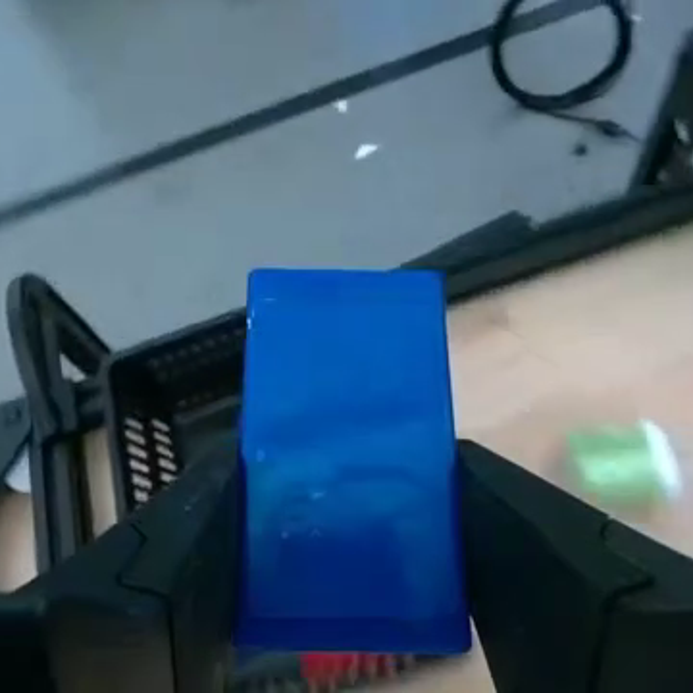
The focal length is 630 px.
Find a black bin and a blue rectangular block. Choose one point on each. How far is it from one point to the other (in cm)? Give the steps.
Black bin: pixel (166, 391), depth: about 29.8 cm
Blue rectangular block: pixel (349, 443), depth: about 9.9 cm
Gap in the image plane: about 6.6 cm
Depth gap = 29.8 - 9.9 = 19.9 cm
Total distance = sqrt(gap in the image plane^2 + depth gap^2) = sqrt(6.6^2 + 19.9^2) = 21.0 cm
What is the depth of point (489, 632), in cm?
8.5
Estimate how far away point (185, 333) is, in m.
0.275
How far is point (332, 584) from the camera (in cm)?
9.1
